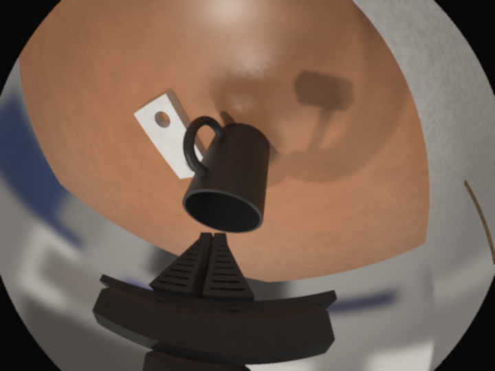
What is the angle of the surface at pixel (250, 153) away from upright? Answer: 0 deg
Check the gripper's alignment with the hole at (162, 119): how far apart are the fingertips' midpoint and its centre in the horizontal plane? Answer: 10.6 centimeters
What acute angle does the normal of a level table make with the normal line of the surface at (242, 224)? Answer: 90 deg
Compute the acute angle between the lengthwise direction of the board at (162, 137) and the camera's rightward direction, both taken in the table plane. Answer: 72 deg
